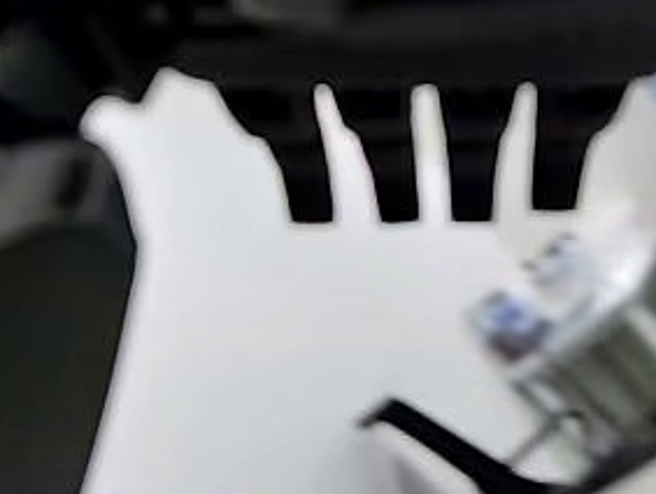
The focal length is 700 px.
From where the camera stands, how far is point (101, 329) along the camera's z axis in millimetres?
76

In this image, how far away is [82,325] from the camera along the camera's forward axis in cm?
7.3

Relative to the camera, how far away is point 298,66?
0.079m

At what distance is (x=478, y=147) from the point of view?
13.9 centimetres

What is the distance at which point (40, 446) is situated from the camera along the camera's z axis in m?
0.075

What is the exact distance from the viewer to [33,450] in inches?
2.96

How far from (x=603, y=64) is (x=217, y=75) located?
1.73 inches

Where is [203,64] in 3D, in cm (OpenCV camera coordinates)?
(-1.3, -2.0, 7.9)

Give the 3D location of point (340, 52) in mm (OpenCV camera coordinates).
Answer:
(2, -21, 76)

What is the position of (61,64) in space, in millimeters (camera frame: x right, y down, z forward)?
(-23, -16, 68)

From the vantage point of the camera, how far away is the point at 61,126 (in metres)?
0.068

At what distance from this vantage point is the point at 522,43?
0.075 metres

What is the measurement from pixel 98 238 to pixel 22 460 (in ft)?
0.076

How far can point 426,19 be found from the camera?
60 mm
